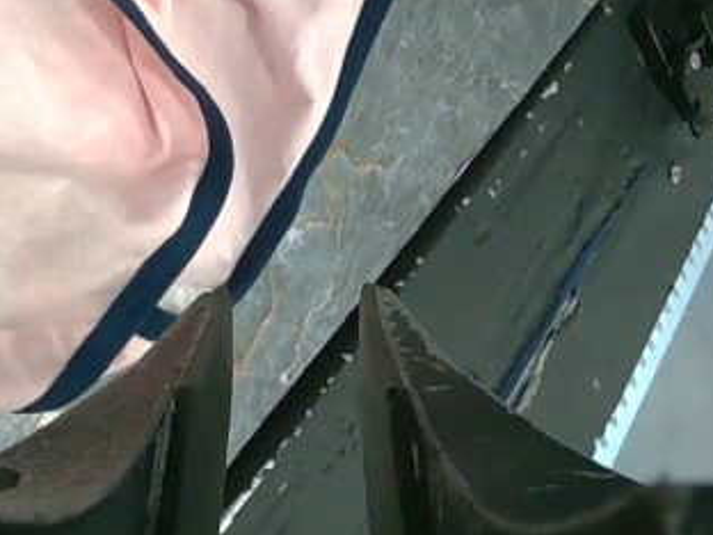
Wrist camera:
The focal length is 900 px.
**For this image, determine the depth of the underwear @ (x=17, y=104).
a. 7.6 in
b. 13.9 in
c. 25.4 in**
a. 7.6 in

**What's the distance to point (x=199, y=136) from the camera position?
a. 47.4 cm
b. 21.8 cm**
b. 21.8 cm

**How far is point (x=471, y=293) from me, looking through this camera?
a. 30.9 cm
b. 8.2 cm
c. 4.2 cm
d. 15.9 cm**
a. 30.9 cm

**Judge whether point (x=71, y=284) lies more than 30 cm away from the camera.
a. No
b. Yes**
a. No

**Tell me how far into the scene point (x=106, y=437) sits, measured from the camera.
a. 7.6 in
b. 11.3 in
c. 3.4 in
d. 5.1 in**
c. 3.4 in

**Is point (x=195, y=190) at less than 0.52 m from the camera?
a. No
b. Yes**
b. Yes

